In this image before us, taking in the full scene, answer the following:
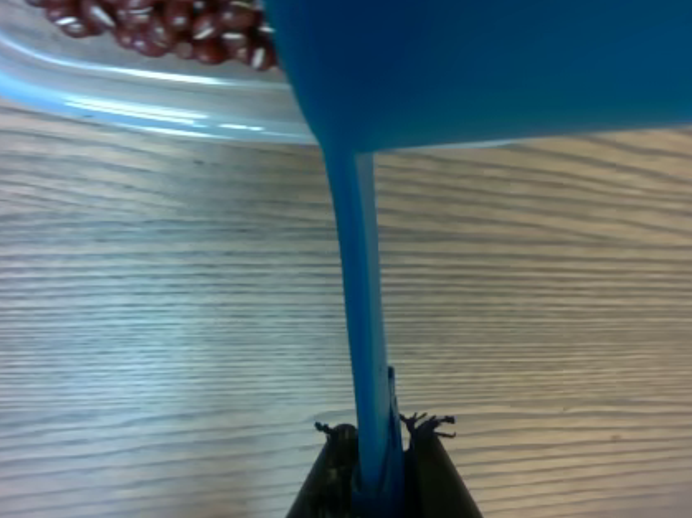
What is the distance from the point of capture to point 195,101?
117mm

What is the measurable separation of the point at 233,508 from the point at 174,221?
15.5cm

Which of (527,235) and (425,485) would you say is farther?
(527,235)

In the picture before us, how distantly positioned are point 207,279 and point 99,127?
0.213 ft

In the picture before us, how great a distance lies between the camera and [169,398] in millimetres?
237

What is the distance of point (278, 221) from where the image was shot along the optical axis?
205mm

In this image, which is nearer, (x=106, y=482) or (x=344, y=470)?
(x=344, y=470)

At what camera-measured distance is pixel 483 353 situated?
0.24 metres

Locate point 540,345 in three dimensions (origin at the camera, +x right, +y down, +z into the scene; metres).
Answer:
(0.093, 0.041, 0.247)

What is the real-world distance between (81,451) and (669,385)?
0.29 meters

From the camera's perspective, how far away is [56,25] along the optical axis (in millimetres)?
129

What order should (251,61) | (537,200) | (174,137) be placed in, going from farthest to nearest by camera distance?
(537,200) > (174,137) > (251,61)

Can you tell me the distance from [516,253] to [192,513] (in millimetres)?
201

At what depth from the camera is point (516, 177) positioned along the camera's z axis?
206 millimetres

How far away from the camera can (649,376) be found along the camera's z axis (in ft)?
0.87

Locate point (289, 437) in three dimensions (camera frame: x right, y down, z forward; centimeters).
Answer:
(-2.6, 8.4, 25.5)

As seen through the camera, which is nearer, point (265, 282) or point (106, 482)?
point (265, 282)

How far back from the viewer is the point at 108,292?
21.1 cm

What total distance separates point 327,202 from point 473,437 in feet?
0.49

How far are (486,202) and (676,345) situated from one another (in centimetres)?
13.9

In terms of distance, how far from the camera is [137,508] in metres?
0.27

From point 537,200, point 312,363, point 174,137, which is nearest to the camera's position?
point 174,137

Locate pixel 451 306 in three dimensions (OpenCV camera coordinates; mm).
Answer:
(46, 21, 231)
